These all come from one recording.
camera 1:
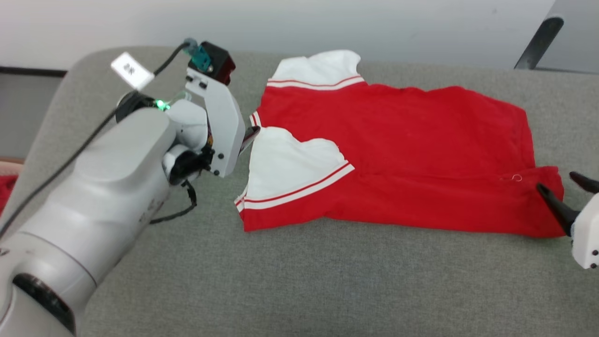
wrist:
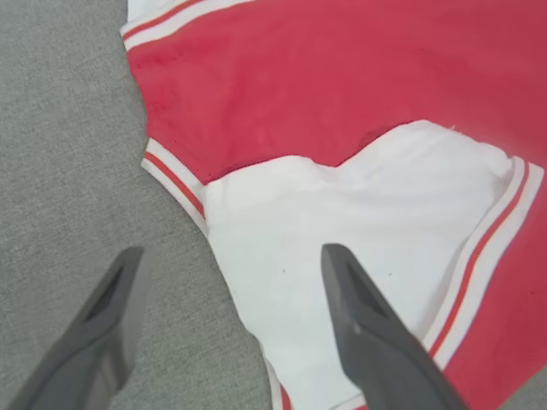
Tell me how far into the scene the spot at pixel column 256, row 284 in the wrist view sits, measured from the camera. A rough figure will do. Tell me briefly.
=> Estimated at 20 centimeters.
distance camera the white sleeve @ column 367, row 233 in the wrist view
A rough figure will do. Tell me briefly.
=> Around 21 centimeters.
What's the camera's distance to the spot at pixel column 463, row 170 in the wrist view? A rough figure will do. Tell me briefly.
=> 22 centimeters, roughly.
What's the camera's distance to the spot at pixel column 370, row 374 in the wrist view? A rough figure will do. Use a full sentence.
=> The camera is 8 centimeters from the spot at pixel column 370, row 374 in the wrist view.
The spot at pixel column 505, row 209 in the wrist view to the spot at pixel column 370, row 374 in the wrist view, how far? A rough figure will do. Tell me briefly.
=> It comes to 17 centimeters.
